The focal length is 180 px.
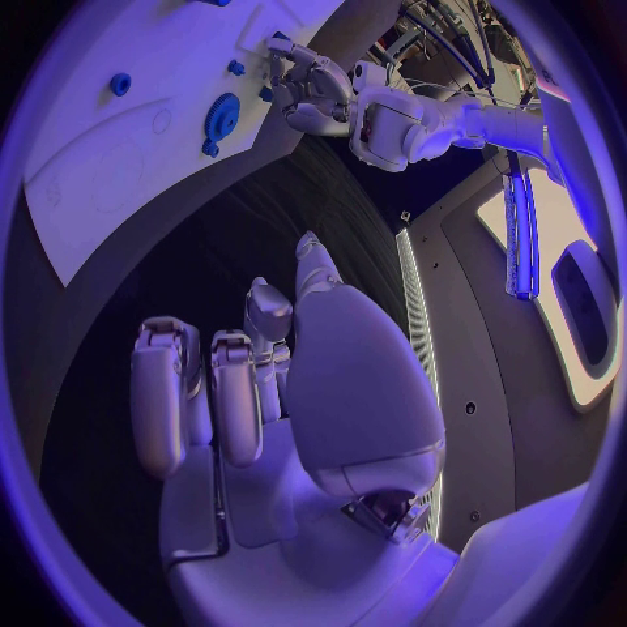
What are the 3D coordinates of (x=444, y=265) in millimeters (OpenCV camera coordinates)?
(1624, -449, 1703)

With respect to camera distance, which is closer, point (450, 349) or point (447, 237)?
point (450, 349)

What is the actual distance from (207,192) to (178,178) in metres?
0.134

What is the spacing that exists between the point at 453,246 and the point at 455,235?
159 mm

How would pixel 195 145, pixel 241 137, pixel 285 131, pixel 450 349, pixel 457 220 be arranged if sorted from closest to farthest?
1. pixel 195 145
2. pixel 241 137
3. pixel 285 131
4. pixel 450 349
5. pixel 457 220

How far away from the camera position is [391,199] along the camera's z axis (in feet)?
8.158

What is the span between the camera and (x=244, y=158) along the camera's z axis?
1.201 ft

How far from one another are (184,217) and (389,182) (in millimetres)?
2959

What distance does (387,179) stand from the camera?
7.575ft

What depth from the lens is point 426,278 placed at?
1.879 metres

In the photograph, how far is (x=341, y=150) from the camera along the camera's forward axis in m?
2.215

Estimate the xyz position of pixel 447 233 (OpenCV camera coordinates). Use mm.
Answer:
(1859, -853, 1834)

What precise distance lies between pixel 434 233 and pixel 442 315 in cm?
115.5

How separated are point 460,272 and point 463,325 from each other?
1.813 ft

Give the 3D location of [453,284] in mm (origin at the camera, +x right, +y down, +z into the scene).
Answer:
(1573, -249, 1515)

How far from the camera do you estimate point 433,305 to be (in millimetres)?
1655

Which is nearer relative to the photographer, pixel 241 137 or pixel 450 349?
pixel 241 137

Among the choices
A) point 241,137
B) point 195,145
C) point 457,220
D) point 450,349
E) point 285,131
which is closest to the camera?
point 195,145

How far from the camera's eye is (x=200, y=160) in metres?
0.214

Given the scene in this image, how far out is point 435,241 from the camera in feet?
6.473

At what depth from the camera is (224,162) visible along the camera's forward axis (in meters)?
0.298

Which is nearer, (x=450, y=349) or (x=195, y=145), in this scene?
(x=195, y=145)

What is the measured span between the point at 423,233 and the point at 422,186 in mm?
661
